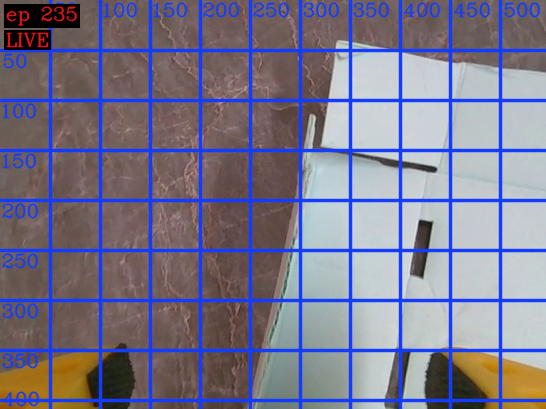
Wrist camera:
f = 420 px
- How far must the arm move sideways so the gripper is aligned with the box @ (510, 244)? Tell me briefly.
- Roughly 81 millimetres right.
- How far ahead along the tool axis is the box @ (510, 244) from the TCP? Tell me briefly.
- About 57 millimetres, forward only.
